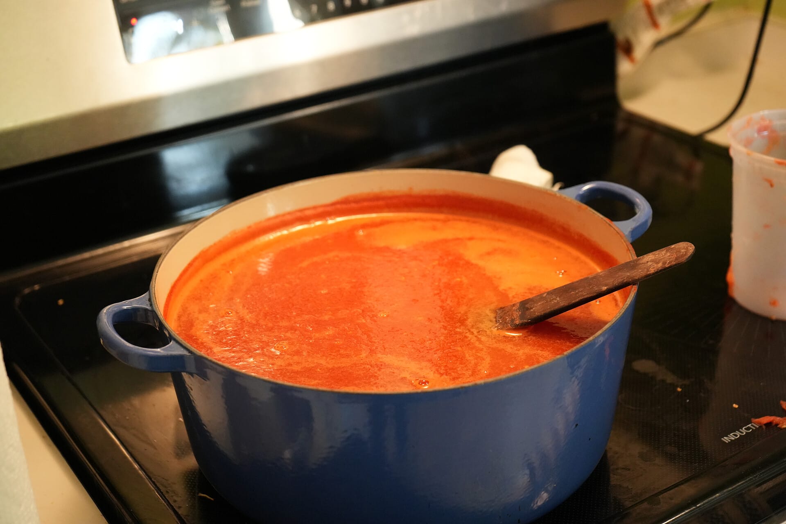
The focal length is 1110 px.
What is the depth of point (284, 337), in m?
0.72
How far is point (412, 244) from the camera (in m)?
0.85
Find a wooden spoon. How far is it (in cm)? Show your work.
Pixel: (591, 287)
Endpoints: (497, 324), (693, 248)
Apparent size = sqrt((693 - 497)^2 + (324 - 248)^2) = 210 px
Physical size: about 12.7 cm
Depth = focal length * physical size / apparent size = 1110 * 12.7 / 210 = 67.1 cm
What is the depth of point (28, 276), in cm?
94.5
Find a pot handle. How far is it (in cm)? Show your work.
Pixel: (138, 353)
Endpoints: (101, 310), (193, 372)
Apparent size = sqrt((193 - 101)^2 + (372 - 310)^2) = 111 px
Physical size: about 6.3 cm
Depth = focal length * physical size / apparent size = 1110 * 6.3 / 111 = 63.0 cm
